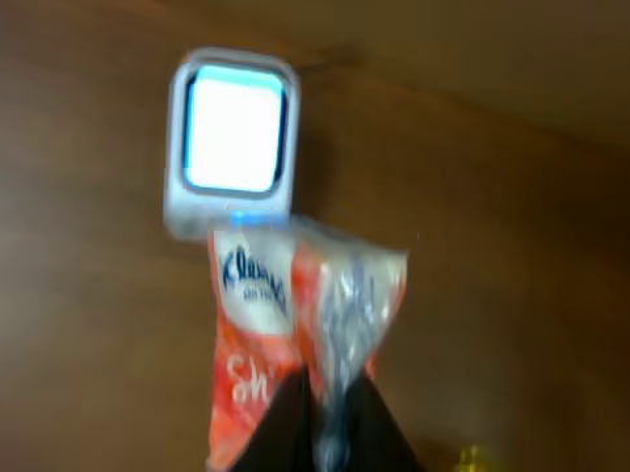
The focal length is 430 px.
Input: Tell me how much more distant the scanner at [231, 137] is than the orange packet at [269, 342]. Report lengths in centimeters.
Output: 19.6
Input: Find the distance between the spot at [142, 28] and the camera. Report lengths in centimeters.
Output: 38.0
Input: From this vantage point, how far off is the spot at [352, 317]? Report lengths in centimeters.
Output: 8.7
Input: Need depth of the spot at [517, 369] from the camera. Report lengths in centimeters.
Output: 39.6
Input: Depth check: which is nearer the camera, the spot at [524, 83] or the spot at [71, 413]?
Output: spot at [71, 413]
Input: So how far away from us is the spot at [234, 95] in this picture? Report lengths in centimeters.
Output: 29.9
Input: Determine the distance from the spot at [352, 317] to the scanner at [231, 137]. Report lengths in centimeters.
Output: 24.0
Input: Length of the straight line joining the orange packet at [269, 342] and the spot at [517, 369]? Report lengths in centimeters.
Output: 37.0
